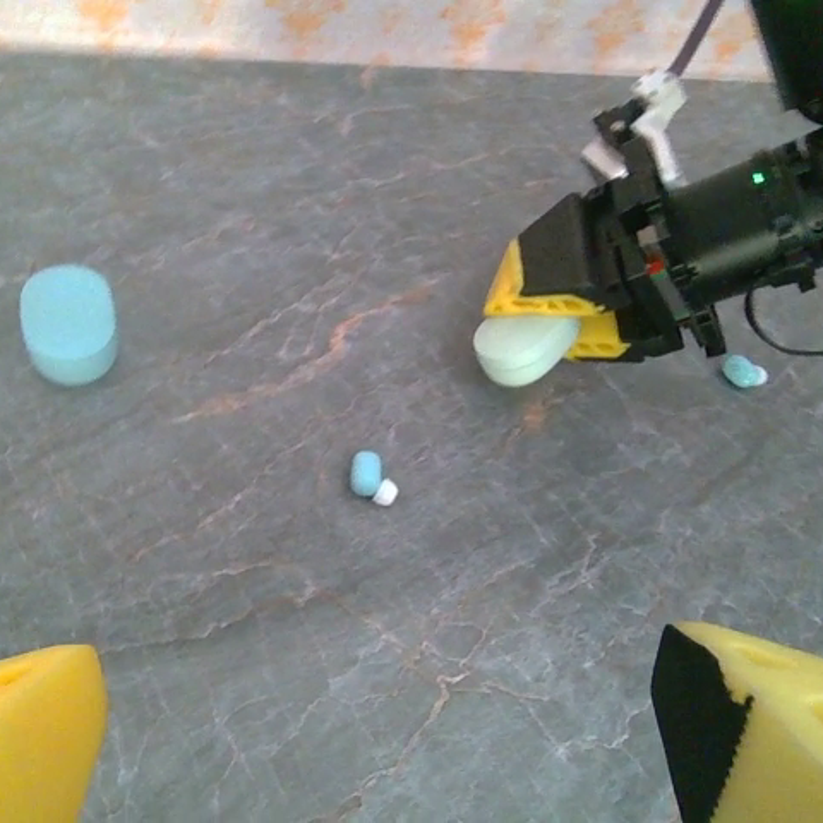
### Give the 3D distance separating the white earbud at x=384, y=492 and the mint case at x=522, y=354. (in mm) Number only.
104

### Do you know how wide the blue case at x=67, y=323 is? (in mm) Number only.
40

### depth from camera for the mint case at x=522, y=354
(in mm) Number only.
346

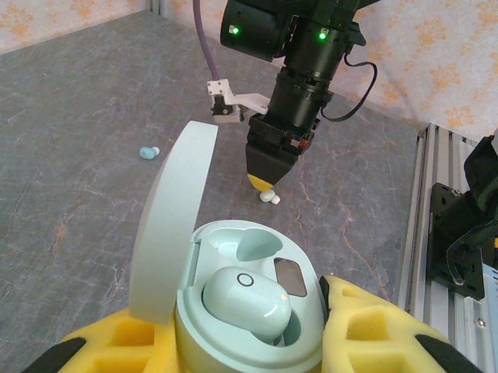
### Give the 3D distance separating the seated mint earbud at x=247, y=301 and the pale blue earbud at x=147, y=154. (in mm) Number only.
378

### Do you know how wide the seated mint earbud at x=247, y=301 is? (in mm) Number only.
14

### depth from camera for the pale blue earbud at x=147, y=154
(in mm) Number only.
416

